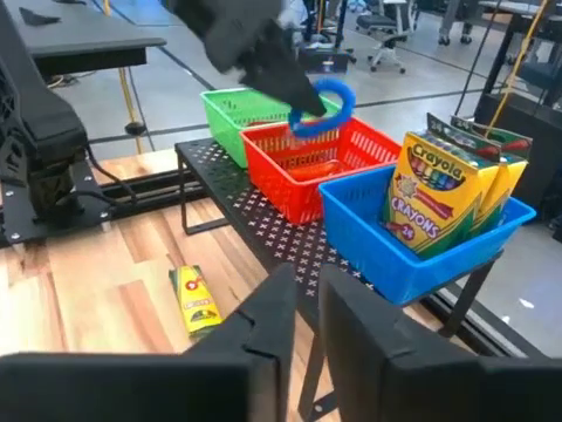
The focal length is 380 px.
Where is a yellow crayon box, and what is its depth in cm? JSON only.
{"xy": [443, 177], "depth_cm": 30.0}
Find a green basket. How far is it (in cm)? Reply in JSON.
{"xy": [238, 107], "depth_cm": 49.7}
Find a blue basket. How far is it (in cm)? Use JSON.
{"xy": [404, 276], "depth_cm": 26.0}
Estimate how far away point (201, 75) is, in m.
3.86
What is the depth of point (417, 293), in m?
0.29
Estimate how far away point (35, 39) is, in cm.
78.2
